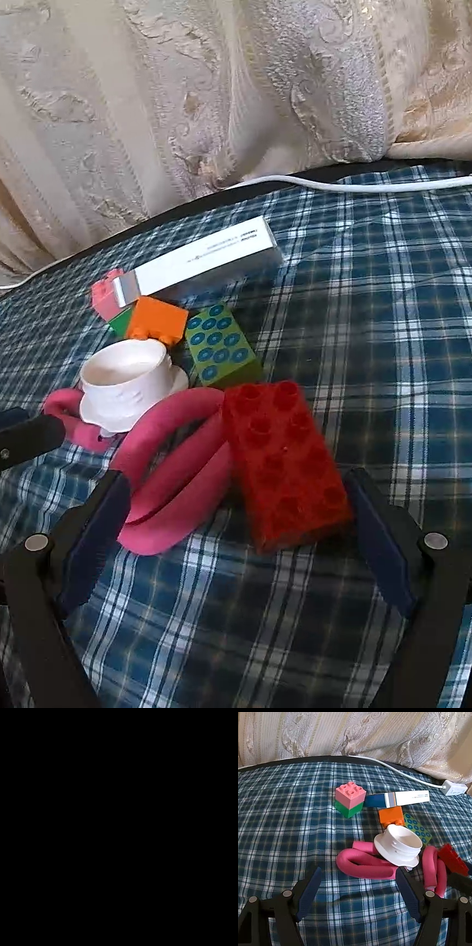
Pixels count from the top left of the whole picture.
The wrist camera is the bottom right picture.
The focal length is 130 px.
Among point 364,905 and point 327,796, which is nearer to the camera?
point 364,905

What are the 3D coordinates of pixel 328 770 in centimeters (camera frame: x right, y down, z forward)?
(-6.1, -13.3, 26.8)

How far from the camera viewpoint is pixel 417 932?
10.3 centimetres

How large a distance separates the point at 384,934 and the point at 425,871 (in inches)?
3.47

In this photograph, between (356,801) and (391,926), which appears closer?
(391,926)

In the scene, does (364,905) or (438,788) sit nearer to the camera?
(364,905)

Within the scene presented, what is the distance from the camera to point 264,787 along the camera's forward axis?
0.211 metres

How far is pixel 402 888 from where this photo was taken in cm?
9.1

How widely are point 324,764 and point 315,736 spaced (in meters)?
0.091

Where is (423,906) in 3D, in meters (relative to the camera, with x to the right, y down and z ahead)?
(0.042, 0.047, 0.060)

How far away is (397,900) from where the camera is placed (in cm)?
12.7

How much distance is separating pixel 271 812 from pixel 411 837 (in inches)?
8.37

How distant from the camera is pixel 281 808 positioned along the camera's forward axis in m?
0.184

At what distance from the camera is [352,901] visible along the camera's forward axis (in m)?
0.119

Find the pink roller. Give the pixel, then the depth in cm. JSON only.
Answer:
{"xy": [368, 863], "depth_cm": 13.7}

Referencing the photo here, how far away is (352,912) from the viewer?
0.112 meters

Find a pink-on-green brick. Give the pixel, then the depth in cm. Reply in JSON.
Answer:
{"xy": [350, 802], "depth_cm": 16.5}

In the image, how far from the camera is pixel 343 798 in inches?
6.71

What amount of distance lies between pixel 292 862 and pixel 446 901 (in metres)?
0.156
